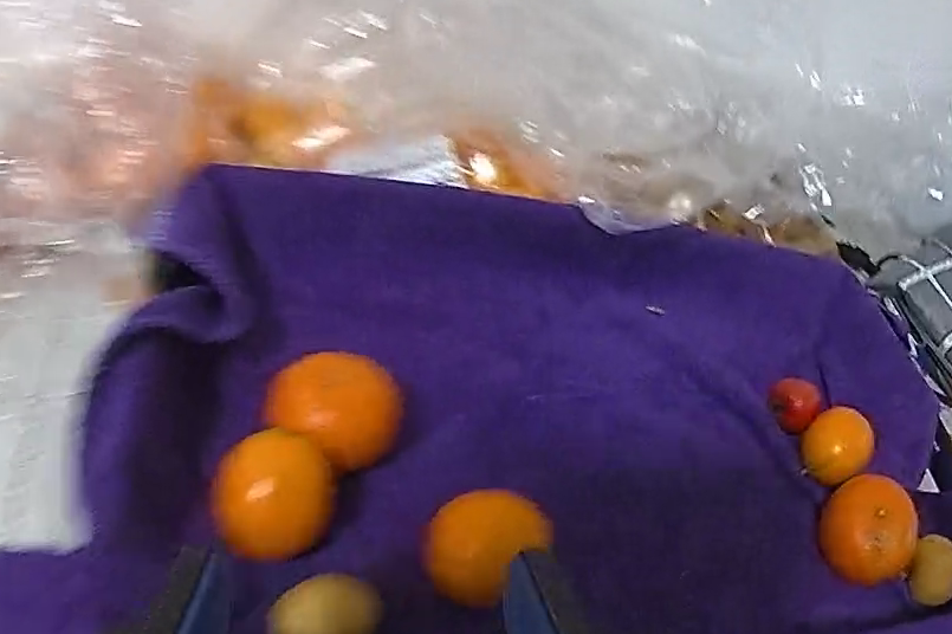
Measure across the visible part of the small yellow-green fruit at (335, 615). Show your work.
Real size ≈ 2.9 cm
Opposite edges: (267, 615), (380, 615)
Size in the image = 380 − 267 = 113 px
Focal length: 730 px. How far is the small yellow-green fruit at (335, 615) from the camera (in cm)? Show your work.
Distance from the camera = focal length × real size ÷ size in the image = 730 × 2.9 ÷ 113 = 18.7 cm
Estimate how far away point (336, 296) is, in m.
0.29
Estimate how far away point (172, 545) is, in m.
0.19
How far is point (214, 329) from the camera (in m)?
0.23
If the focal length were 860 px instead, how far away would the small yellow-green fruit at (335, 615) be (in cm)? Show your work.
Distance from the camera = focal length × real size ÷ size in the image = 860 × 2.9 ÷ 113 = 22.1 cm
